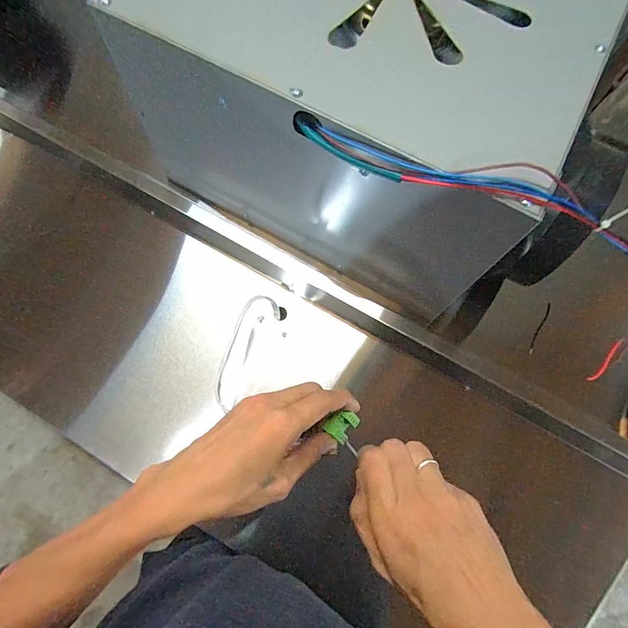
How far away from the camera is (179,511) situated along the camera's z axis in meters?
0.243

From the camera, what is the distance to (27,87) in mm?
786

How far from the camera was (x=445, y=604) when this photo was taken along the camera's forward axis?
0.235 meters

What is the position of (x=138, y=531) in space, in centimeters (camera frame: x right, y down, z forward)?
(-11.5, 14.3, 24.1)

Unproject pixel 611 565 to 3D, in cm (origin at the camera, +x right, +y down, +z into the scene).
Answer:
(35.7, 30.2, 43.8)

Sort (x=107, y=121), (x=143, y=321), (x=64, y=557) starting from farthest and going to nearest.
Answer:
(x=107, y=121), (x=143, y=321), (x=64, y=557)

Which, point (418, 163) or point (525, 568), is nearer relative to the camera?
point (418, 163)

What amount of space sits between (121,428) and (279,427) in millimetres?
356

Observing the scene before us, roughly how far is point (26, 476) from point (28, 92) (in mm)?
1216

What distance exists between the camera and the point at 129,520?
0.798 ft

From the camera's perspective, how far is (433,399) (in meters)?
0.547

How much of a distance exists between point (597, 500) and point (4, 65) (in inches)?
49.41

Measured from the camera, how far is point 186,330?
51.7 cm

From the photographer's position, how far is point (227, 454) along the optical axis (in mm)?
256

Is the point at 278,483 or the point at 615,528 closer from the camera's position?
the point at 278,483

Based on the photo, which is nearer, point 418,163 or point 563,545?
point 418,163

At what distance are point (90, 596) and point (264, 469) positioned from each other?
154 millimetres

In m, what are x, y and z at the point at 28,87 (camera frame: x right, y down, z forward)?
(-0.615, -0.488, 0.788)

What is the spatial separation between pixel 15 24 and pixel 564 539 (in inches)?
49.55

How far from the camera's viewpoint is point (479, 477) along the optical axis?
537 millimetres

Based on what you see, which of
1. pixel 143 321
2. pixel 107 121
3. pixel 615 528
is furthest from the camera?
pixel 107 121

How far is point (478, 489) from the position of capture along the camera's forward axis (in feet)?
1.751

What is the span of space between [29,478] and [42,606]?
138.4 centimetres
